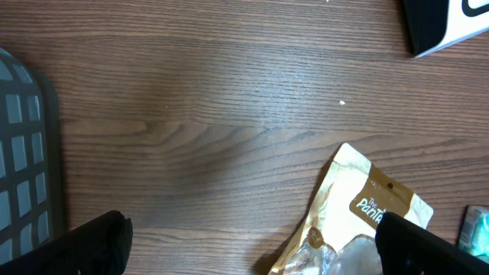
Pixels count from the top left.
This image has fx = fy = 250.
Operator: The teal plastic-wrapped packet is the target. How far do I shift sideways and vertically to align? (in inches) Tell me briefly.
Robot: Adjust 11.0 in to the right and 6.5 in down.
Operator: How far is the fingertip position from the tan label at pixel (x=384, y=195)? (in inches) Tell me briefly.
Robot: I'd put it at 10.0 in.
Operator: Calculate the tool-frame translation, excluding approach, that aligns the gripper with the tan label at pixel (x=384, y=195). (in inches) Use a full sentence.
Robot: The gripper should go 6.4 in to the right and 4.5 in down.
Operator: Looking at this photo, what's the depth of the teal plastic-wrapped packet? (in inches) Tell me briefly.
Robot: About 11.7 in from the camera.
